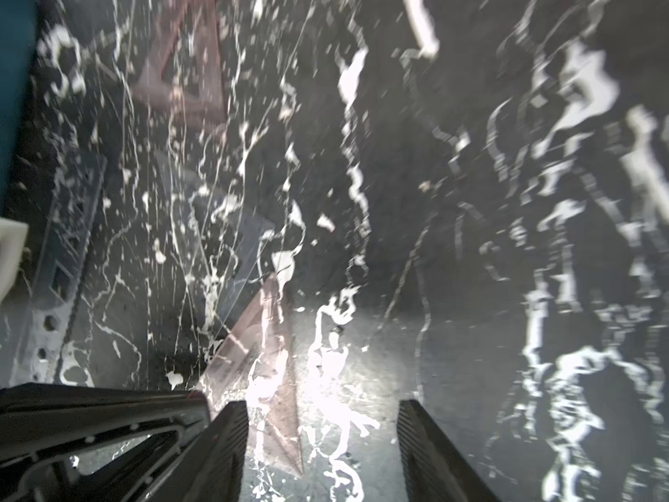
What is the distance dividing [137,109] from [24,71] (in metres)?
0.076

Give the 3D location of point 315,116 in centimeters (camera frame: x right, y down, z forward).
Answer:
(-1.2, -7.4, 16.8)

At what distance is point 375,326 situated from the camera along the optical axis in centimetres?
16.9

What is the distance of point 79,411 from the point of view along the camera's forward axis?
0.108 metres

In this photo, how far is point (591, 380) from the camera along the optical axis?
0.531ft

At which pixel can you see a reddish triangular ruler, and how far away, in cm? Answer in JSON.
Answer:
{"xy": [267, 348], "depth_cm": 17.4}

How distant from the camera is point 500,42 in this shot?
0.526ft

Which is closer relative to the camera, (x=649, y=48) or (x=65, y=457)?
(x=65, y=457)

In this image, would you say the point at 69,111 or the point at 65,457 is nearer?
the point at 65,457

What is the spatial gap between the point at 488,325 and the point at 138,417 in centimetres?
18.1

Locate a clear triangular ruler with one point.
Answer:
[230,226]

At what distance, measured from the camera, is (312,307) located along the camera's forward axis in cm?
17.1

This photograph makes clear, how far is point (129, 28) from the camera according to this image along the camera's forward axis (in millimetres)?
175

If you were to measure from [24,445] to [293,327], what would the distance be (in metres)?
0.117

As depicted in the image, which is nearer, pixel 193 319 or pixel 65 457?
pixel 65 457

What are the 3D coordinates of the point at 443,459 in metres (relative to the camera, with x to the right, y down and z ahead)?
(0.025, 0.045, 0.065)

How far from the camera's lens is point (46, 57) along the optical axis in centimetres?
17.9

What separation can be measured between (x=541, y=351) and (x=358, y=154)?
0.148 m

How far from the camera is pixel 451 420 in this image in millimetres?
168
